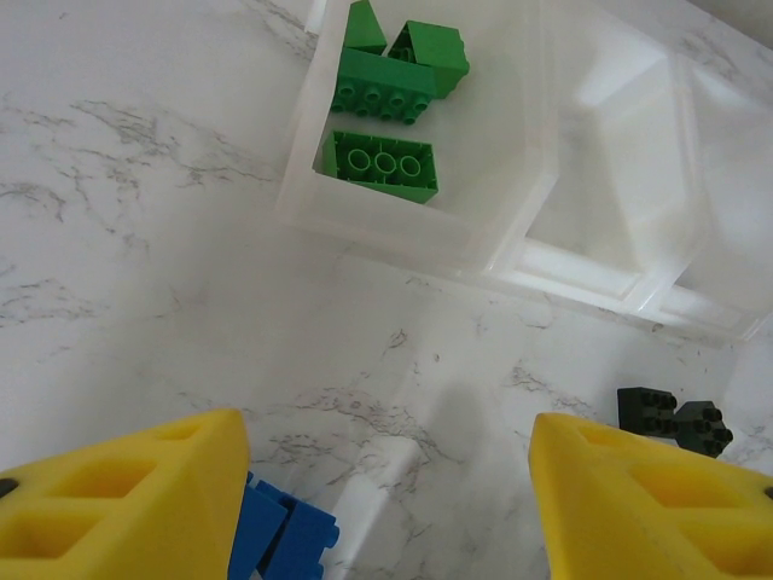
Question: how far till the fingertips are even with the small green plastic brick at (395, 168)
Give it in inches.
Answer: Close to 7.9 inches.

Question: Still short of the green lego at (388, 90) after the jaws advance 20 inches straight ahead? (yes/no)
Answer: No.

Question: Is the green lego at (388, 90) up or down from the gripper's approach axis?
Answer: It's up.

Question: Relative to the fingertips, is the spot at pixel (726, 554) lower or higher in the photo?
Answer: The spot at pixel (726, 554) is lower in the photo.

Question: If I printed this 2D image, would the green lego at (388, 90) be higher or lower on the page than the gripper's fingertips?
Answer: The green lego at (388, 90) is higher in the 2D image.

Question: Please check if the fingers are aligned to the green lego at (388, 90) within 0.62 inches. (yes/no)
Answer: No.

